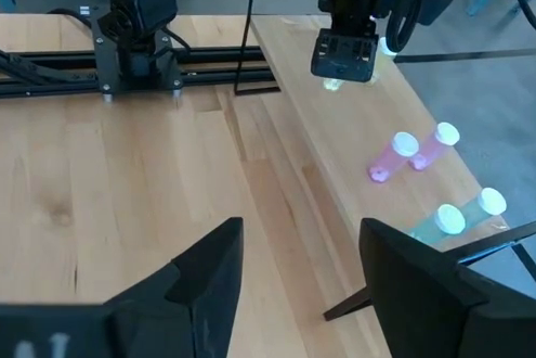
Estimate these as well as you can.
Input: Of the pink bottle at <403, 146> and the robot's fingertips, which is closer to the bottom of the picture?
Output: The robot's fingertips
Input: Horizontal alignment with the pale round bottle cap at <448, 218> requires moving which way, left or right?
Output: right
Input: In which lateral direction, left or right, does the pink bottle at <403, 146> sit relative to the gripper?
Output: right
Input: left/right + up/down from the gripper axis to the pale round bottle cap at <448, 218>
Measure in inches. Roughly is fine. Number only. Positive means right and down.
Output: (6, 4)
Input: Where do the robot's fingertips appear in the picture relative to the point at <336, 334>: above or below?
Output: Above
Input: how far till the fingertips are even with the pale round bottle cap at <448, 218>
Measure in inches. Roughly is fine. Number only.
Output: 7
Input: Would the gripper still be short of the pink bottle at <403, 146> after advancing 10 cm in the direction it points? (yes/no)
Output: Yes
